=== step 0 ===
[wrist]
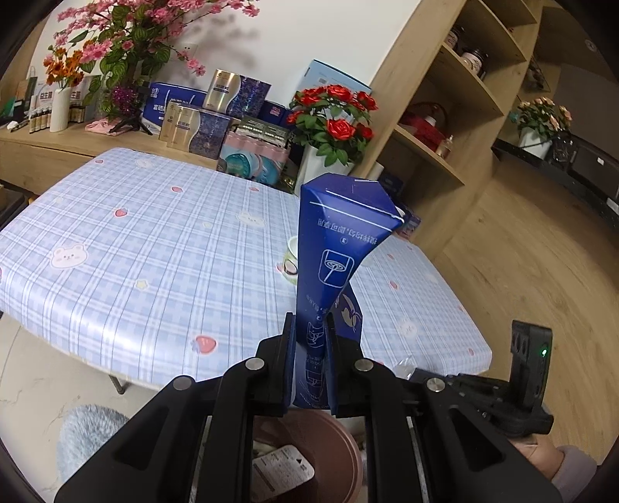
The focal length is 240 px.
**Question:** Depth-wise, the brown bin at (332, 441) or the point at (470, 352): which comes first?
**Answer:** the brown bin at (332, 441)

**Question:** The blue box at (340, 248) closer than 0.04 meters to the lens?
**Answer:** no

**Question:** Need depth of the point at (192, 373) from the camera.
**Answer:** about 0.214 meters

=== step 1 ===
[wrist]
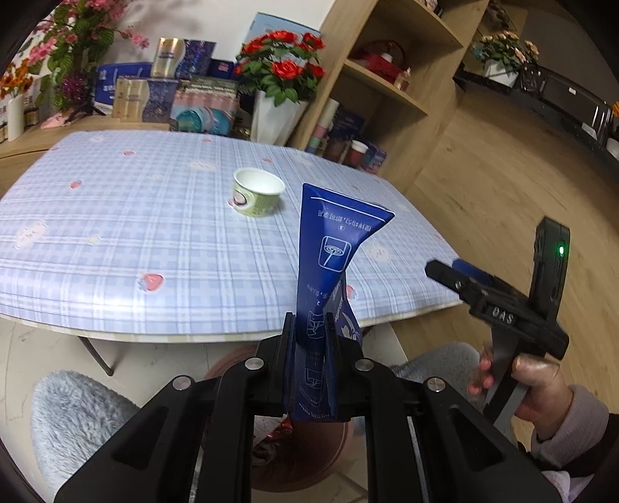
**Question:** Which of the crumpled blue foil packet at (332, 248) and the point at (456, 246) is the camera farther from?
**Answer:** the point at (456, 246)

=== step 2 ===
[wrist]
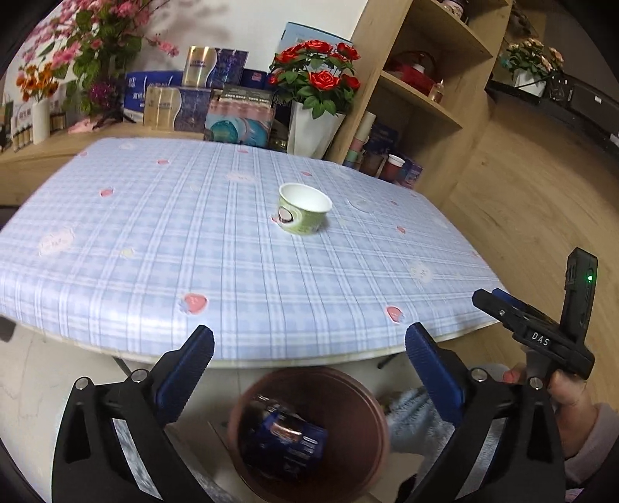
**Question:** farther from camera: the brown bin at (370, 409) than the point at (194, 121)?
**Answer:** no

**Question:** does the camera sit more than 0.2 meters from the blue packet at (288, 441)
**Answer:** yes

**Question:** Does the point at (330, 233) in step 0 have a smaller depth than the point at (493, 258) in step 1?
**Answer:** yes

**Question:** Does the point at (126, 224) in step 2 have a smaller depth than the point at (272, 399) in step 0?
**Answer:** no

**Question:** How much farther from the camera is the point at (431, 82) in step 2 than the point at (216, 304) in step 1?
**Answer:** 0.438 meters

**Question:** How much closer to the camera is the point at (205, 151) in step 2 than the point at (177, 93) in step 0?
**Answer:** 0.148 meters

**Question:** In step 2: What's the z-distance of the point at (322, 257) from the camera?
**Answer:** about 0.350 meters

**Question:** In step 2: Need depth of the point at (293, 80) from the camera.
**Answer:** about 0.517 meters

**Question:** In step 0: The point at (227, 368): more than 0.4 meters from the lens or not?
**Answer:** no

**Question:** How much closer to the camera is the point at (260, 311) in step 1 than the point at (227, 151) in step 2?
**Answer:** 0.289 meters

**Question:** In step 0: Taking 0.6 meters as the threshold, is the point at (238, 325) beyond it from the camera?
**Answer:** no

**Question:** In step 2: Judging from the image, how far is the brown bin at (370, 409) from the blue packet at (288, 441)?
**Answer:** about 0.193 meters

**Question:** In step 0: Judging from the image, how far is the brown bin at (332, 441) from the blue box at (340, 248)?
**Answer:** about 0.473 meters

